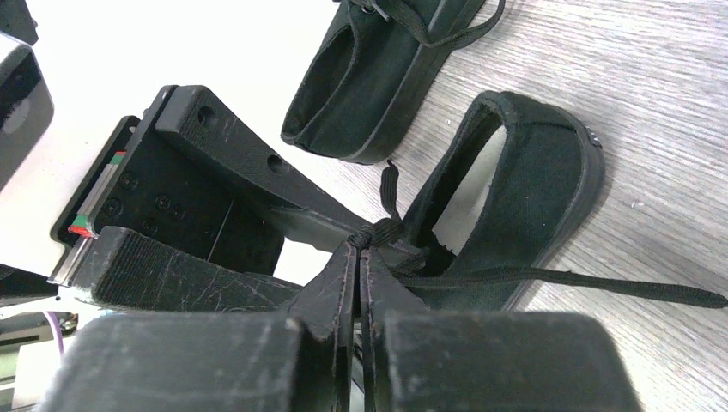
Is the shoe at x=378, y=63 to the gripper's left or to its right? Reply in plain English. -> Right for the shoe at x=378, y=63.
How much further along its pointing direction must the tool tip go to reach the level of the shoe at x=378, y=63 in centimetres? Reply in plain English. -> 14.0 centimeters or so.
